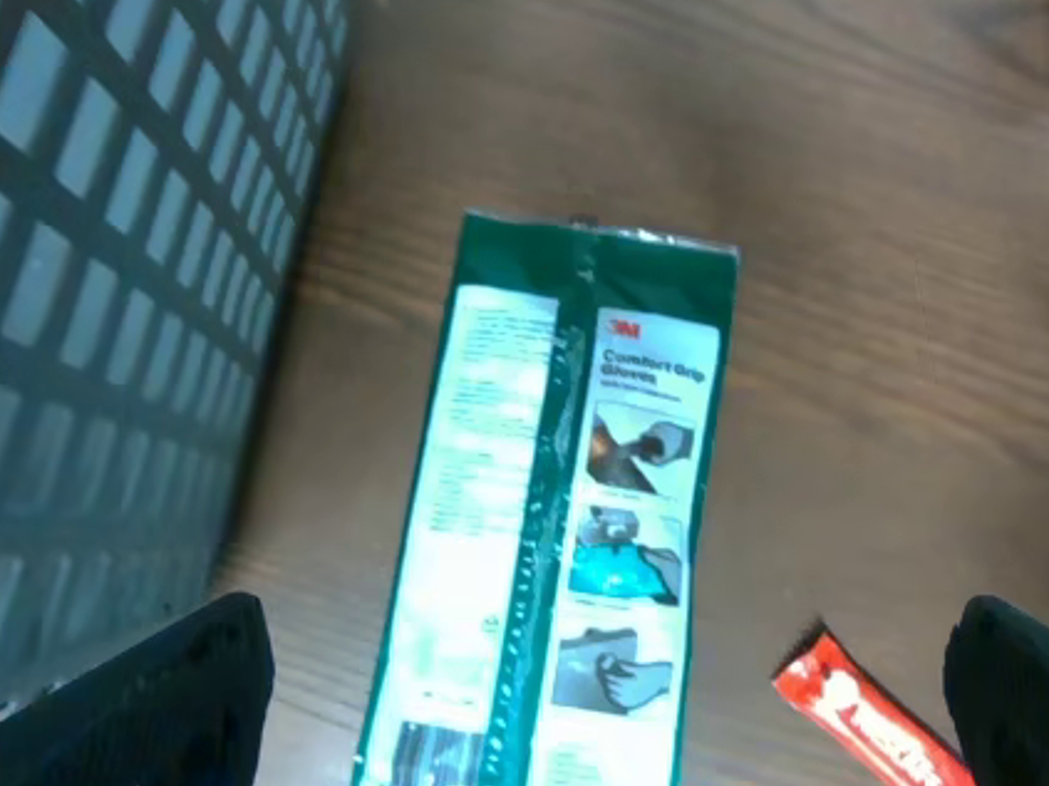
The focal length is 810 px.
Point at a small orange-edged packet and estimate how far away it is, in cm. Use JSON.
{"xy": [827, 688], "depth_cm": 36.1}
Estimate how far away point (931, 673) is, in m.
0.367
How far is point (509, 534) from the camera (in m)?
0.358
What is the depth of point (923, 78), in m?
0.444
